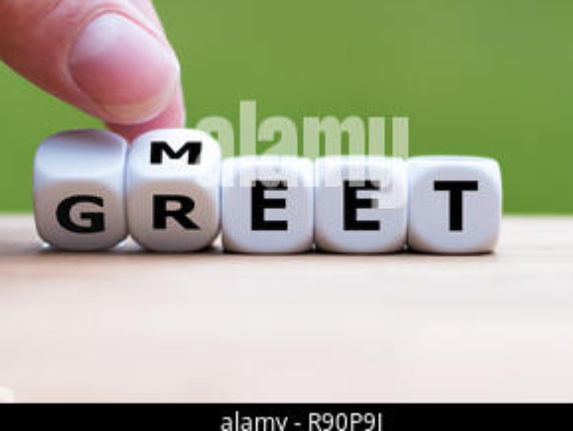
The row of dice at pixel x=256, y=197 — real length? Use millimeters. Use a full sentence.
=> Taking its longest dimension, the row of dice at pixel x=256, y=197 measures about 50 millimetres.
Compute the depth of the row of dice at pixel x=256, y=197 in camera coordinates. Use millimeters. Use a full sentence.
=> The row of dice at pixel x=256, y=197 has a depth from the camera of 146 millimetres.
